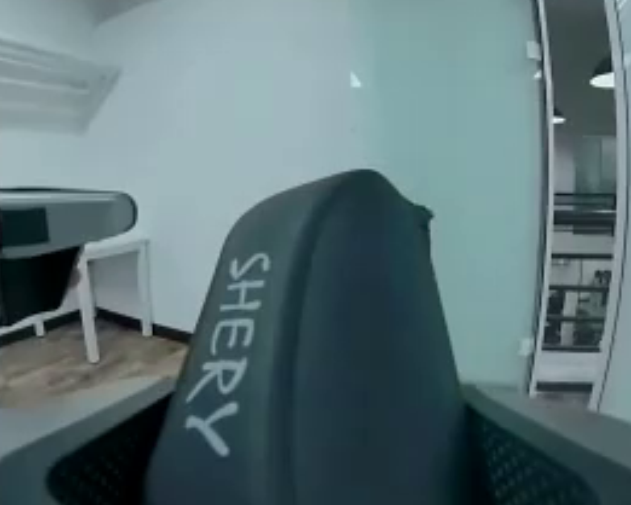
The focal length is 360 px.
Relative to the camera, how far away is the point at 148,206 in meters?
2.50

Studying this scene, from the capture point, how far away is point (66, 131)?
8.454ft

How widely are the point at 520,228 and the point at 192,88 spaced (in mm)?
2101

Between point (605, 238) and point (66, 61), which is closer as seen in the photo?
point (605, 238)

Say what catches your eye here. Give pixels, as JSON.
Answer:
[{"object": "glasses case", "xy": [308, 479]}]

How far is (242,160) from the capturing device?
6.919 ft

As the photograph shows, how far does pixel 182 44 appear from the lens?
7.026 feet

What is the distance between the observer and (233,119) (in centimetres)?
208.4

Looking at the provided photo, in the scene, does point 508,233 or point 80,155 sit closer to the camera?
point 508,233

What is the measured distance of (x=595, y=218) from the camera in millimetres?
1615

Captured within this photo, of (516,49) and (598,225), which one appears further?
(598,225)

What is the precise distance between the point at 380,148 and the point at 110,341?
238.2cm

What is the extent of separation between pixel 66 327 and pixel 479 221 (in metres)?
3.20

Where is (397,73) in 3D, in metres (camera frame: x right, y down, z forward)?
(0.410, -0.878, 1.645)

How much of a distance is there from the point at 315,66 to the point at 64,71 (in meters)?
2.06

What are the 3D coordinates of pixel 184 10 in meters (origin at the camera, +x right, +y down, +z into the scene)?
(-0.898, -1.632, 2.085)

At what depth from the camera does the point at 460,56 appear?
1508 mm

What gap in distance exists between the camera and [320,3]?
5.667ft
